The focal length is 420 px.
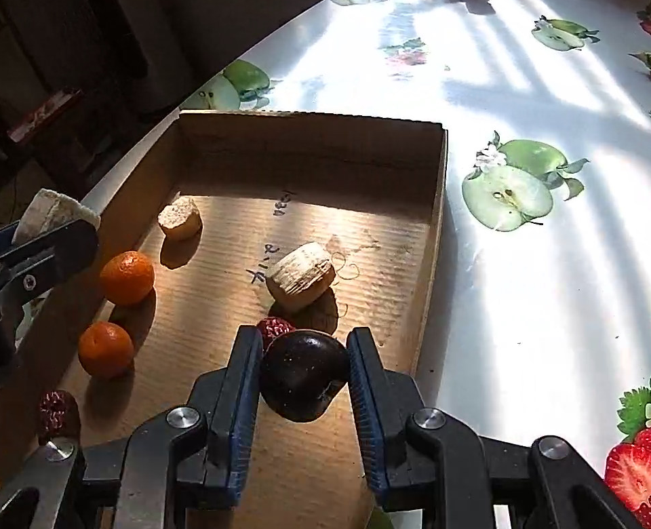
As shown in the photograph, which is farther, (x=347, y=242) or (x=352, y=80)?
(x=352, y=80)

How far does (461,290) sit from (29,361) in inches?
9.97

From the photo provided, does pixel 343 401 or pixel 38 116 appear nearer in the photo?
pixel 343 401

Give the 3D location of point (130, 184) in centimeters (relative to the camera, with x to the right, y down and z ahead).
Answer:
(-13.6, -5.5, 26.5)

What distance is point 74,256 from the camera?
0.132 m

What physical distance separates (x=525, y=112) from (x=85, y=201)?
354 mm

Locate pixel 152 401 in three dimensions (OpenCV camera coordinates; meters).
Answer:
(-0.091, 0.075, 0.202)

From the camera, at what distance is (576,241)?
0.213m

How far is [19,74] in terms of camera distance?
4.253 feet

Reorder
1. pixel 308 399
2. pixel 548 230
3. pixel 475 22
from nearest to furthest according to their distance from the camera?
pixel 308 399 → pixel 548 230 → pixel 475 22

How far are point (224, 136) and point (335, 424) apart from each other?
21.6cm

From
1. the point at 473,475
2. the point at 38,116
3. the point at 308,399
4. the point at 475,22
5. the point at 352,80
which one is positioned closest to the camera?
the point at 473,475

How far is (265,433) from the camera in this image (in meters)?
0.185

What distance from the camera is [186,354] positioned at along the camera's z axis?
215mm

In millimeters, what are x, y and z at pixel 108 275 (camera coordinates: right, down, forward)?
(-128, 9, 222)

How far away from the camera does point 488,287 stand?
0.694 feet

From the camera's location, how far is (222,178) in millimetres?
292

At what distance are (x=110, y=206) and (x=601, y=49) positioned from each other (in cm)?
48.0

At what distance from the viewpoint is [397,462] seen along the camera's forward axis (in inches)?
2.96

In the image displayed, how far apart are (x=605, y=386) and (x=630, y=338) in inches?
1.25

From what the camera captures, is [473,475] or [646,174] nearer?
[473,475]

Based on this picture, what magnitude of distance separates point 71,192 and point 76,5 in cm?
83.4

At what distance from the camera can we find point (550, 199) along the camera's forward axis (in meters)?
0.234
